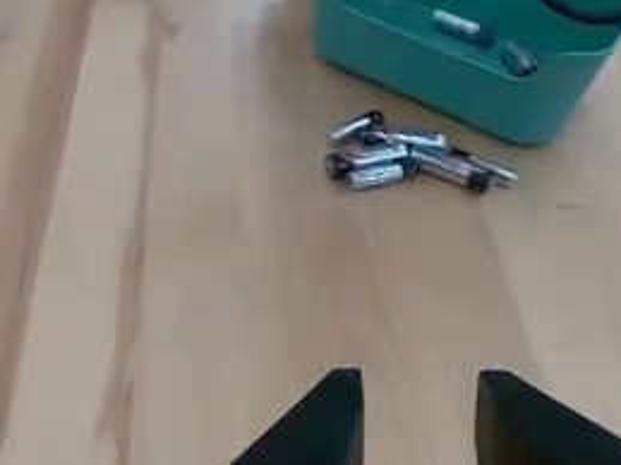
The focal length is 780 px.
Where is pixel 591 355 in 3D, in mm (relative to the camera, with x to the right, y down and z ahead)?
(140, 61, 377)

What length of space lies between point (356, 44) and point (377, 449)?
0.28 metres

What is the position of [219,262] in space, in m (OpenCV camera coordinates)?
(-0.044, 0.015, 0.387)

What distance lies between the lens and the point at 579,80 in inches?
18.14

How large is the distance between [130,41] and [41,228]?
0.18m

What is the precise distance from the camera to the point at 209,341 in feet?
1.15

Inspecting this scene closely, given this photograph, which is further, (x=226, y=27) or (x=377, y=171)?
(x=226, y=27)

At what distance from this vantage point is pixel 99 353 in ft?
1.11

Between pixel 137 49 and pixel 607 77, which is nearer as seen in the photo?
pixel 137 49

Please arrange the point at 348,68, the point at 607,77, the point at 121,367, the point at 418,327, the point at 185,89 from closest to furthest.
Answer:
the point at 121,367 → the point at 418,327 → the point at 185,89 → the point at 348,68 → the point at 607,77

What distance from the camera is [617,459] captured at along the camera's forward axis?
74 mm

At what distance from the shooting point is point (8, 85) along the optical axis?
1.522 ft

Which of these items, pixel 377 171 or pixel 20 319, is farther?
pixel 377 171

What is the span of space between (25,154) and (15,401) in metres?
0.16

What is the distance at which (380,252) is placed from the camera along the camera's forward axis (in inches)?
16.06

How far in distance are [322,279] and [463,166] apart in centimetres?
12.6

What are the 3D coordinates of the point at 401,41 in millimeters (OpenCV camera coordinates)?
(57, -118, 484)

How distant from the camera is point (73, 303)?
356mm

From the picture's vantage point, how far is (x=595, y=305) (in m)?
0.40

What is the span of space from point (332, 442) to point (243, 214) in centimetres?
33.9

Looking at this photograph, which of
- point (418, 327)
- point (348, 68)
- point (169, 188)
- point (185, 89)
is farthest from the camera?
point (348, 68)

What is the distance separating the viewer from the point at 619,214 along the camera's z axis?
1.514ft

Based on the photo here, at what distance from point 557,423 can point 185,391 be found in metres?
0.26
